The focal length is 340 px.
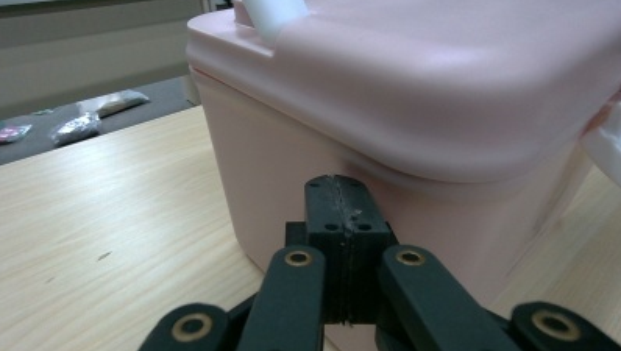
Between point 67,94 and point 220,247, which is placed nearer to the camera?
point 220,247

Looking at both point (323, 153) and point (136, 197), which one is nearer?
point (323, 153)

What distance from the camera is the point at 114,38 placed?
1.209 meters

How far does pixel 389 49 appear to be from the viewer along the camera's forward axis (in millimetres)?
83

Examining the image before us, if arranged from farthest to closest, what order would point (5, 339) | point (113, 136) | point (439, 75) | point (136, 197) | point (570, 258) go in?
point (113, 136)
point (136, 197)
point (570, 258)
point (5, 339)
point (439, 75)

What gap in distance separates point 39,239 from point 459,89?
12.05 inches

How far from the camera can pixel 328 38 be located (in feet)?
0.307

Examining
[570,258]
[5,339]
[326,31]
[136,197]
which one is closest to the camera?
[326,31]

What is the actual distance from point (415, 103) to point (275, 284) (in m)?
0.050

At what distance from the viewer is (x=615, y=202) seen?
27.1 centimetres

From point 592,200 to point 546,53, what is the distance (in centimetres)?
26.3

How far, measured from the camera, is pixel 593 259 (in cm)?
22.3

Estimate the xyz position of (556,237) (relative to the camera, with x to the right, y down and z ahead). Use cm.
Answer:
(17.4, 4.4, 24.1)

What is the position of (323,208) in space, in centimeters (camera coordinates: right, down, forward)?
(0.3, 0.8, 8.7)

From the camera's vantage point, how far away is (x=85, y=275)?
0.729 feet

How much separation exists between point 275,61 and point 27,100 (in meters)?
1.390

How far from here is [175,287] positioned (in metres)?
0.213

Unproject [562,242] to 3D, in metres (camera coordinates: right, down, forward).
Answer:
(0.176, 0.047, 0.237)

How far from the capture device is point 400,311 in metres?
0.062

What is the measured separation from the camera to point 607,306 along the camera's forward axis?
0.195m

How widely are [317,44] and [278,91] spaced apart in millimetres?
25

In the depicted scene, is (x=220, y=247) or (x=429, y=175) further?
(x=220, y=247)

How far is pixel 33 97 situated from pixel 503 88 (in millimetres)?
1452
